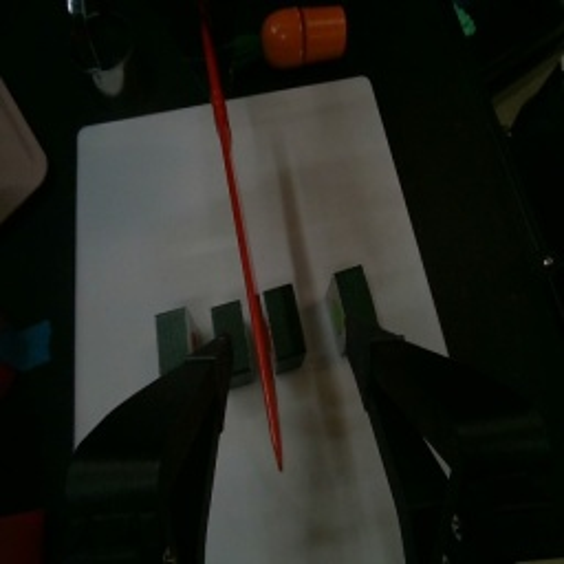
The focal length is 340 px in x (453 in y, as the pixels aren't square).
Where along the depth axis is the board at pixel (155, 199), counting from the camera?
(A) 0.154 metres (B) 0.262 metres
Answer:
B
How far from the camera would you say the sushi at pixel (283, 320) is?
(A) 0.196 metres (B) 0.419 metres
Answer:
A
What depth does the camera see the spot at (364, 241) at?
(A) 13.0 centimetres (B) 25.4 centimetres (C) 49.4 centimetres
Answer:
B
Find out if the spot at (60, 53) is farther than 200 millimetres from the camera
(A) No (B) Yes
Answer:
B
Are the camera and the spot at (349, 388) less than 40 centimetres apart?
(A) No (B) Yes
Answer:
B
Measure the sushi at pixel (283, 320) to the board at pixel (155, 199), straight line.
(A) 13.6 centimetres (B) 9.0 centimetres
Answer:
A
